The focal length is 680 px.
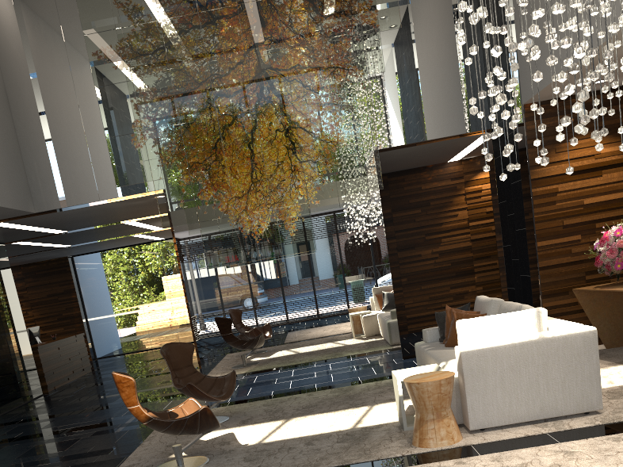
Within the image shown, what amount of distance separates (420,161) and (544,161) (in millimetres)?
8223

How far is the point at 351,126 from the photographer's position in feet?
28.4

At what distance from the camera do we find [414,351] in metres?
10.1

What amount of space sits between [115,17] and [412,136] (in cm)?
386

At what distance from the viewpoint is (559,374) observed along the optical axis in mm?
5155

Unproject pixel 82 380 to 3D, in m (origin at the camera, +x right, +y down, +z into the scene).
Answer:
(-4.75, 2.94, 13.78)

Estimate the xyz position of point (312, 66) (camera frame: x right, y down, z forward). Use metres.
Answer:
(0.01, -1.85, 8.69)

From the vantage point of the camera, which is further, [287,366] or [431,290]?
[431,290]

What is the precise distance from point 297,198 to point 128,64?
8.12ft

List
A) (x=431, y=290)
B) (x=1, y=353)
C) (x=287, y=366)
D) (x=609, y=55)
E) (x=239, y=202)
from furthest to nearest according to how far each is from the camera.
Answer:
(x=431, y=290) → (x=1, y=353) → (x=287, y=366) → (x=239, y=202) → (x=609, y=55)

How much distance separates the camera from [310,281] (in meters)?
9.50

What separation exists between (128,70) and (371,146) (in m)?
2.97

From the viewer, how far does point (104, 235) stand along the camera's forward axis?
14.4 m

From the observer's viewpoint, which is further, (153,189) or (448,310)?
(153,189)

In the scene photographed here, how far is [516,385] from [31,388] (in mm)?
9619

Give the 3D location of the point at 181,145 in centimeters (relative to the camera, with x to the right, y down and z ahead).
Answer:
(-155, -100, 866)

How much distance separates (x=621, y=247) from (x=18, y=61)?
7.69 metres

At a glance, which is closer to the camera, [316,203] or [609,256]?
[609,256]

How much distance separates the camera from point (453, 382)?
509cm

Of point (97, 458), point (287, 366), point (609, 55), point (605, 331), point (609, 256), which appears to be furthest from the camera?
point (287, 366)

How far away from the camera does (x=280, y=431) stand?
20.6 feet

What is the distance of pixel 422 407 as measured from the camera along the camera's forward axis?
5.03m

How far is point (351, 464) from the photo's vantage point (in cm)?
488
